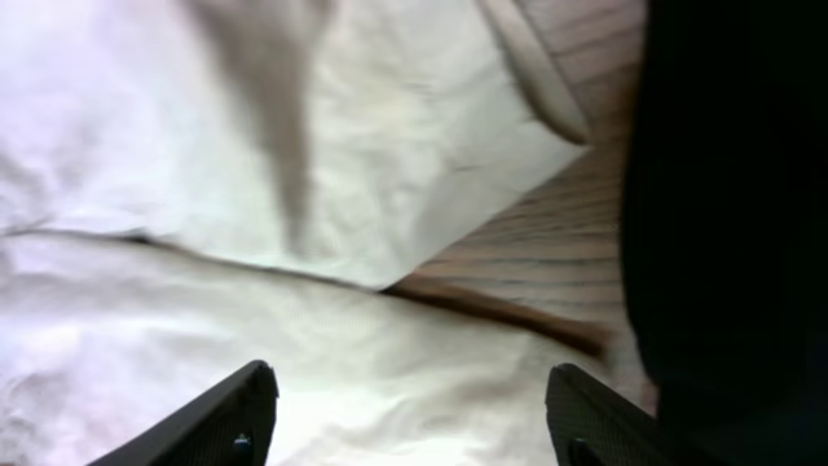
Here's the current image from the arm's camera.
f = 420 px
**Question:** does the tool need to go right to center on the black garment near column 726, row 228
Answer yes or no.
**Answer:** yes

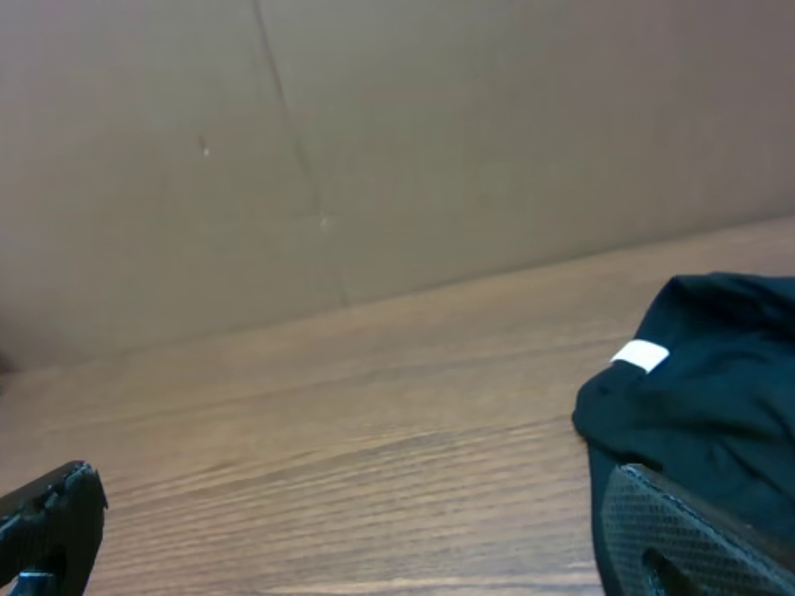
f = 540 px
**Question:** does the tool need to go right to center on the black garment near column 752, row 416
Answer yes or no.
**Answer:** yes

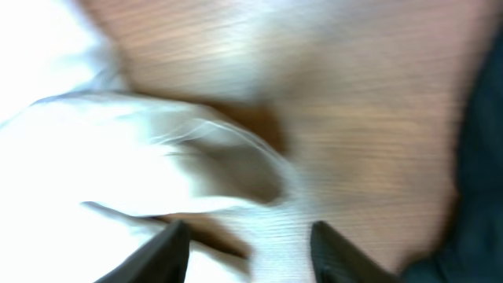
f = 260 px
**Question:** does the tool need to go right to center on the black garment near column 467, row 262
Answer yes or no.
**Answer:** yes

